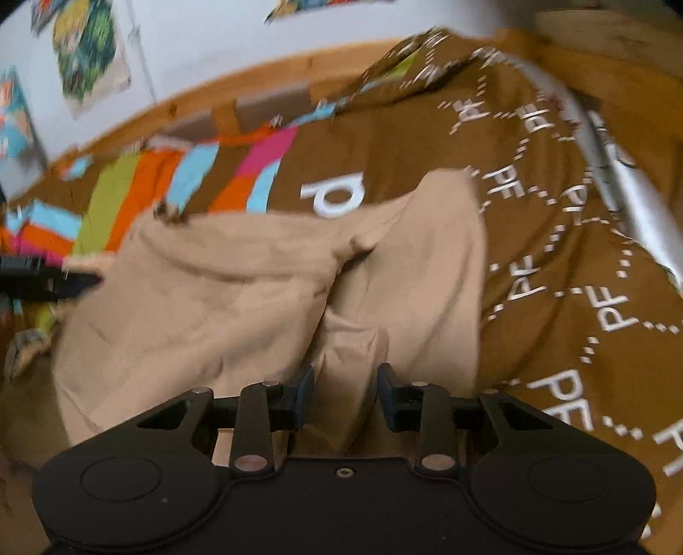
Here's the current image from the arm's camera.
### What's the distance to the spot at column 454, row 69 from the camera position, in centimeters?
27.2 centimeters

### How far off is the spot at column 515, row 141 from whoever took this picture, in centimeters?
22.5 centimeters

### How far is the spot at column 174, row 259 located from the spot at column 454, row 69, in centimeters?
35.2 centimeters

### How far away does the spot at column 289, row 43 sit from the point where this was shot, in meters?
0.439 meters

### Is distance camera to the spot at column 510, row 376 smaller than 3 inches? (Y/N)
N

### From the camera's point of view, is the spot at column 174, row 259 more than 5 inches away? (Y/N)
Y

